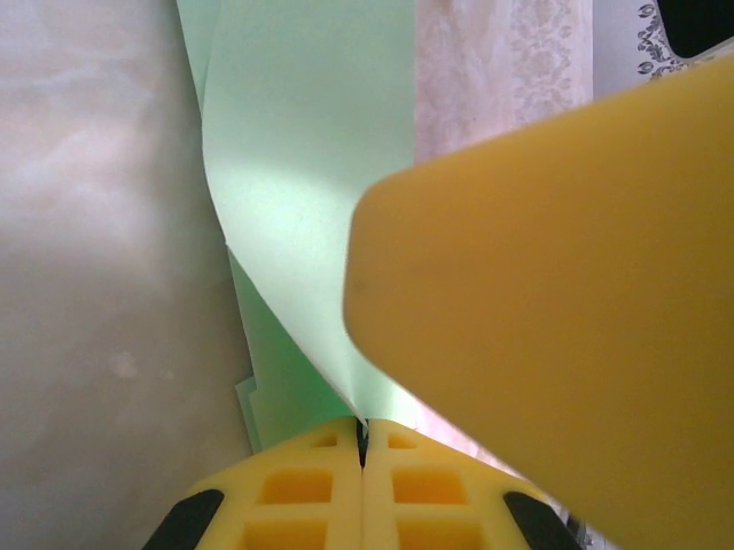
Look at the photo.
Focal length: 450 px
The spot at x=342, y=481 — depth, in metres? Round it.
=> 0.07 m
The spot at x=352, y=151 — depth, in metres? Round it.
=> 0.11 m
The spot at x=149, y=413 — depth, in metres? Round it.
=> 0.07 m
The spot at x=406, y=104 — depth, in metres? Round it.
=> 0.14 m
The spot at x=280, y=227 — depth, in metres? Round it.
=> 0.09 m
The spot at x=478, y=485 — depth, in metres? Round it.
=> 0.07 m
